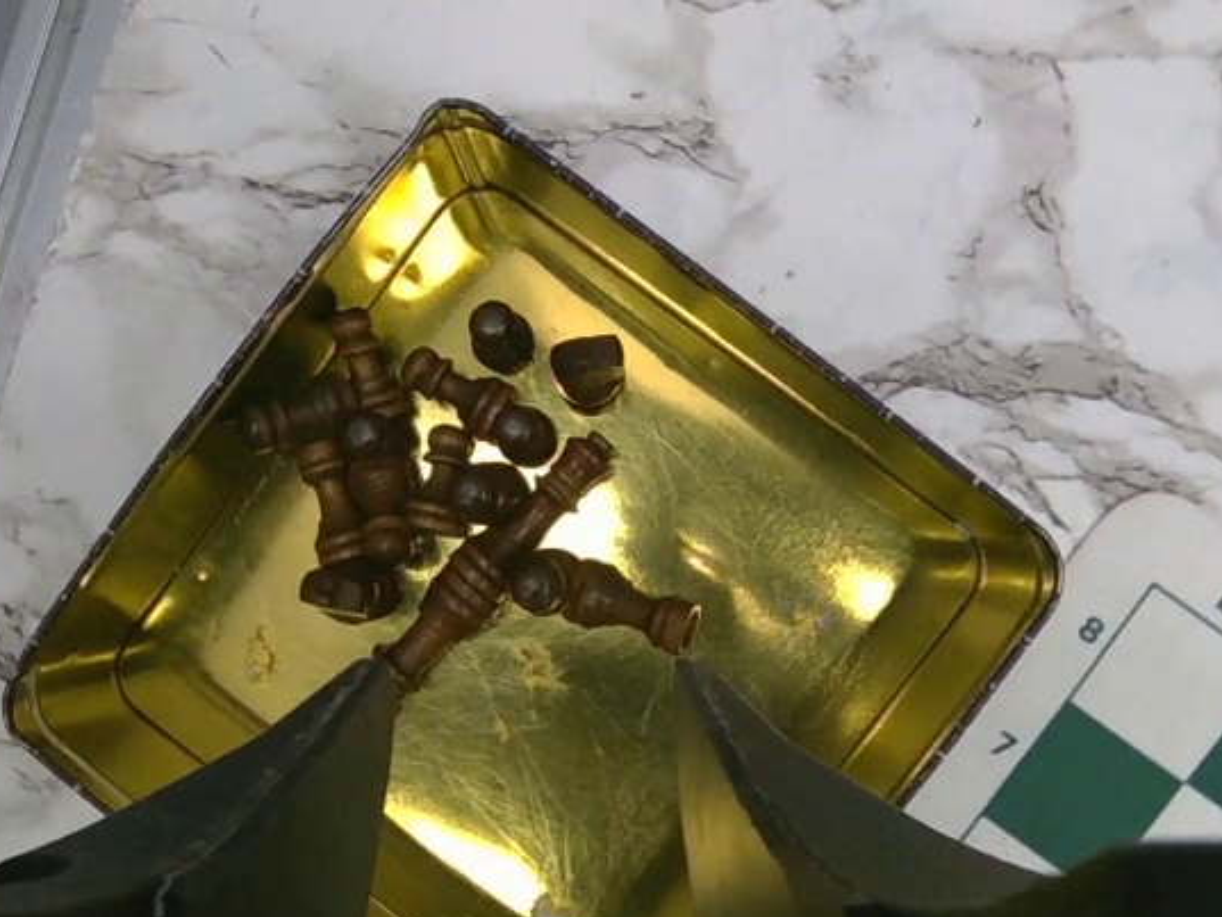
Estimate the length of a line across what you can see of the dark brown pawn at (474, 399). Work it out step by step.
Real size ~ 4.3 cm
Opposite edges: (407, 356), (554, 451)
Apparent size = sqrt((554 - 407)**2 + (451 - 356)**2) = 175 px
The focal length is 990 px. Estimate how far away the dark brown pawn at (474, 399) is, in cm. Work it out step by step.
Depth = focal length * real size / apparent size = 990 * 4.3 / 175 = 24.3 cm
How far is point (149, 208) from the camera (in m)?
0.27
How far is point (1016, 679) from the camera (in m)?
0.25
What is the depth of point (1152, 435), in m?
0.25
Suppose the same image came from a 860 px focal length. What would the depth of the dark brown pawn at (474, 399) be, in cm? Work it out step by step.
Depth = focal length * real size / apparent size = 860 * 4.3 / 175 = 21.1 cm
